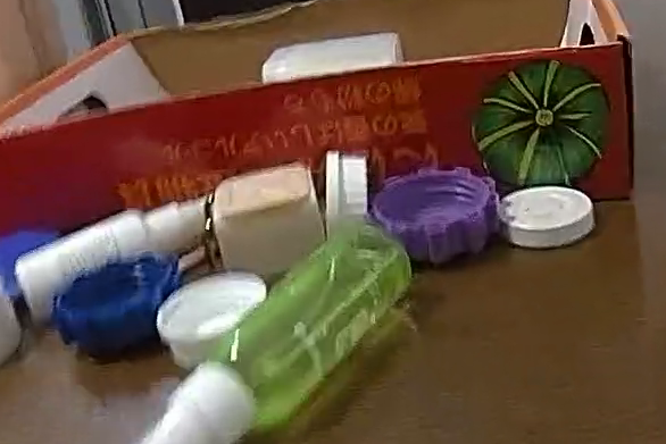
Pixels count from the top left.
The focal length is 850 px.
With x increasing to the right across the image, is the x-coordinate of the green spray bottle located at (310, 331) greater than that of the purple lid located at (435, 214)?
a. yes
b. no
b
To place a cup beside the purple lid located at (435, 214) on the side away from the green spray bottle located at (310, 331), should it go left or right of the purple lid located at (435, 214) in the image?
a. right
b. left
a
